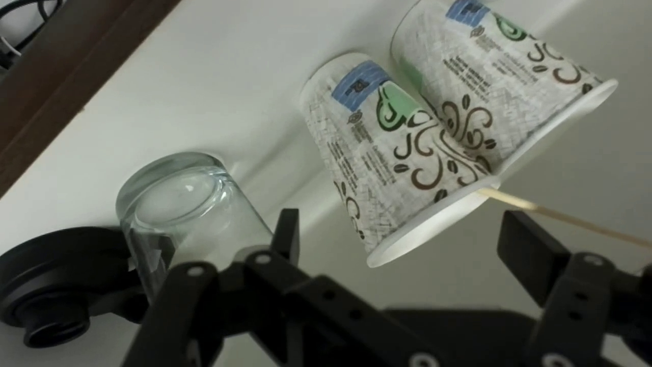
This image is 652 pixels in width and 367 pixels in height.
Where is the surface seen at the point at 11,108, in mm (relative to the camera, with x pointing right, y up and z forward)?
(-151, 36, 178)

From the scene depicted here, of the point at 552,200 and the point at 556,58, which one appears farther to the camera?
the point at 552,200

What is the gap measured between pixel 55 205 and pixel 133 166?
0.042 metres

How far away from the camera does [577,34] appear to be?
0.377m

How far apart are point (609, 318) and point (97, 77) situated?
20.7cm

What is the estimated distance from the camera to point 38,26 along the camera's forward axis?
0.691 m

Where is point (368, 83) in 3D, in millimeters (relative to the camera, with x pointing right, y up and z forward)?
(23, 59, 218)

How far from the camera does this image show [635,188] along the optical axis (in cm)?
34.0

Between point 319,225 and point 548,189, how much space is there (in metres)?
0.245

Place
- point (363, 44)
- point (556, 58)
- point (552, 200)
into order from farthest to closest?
point (552, 200), point (363, 44), point (556, 58)

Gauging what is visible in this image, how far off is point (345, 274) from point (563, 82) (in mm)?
305

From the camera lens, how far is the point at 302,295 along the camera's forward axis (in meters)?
0.091

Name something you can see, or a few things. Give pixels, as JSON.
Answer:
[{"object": "clear glass", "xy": [195, 225]}, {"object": "wooden stick", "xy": [570, 219]}]

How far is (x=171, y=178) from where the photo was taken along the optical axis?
215 millimetres

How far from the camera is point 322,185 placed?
38.5 centimetres

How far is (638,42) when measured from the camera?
1.166 ft

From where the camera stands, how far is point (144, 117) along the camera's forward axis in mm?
181

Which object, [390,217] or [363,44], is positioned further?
[363,44]
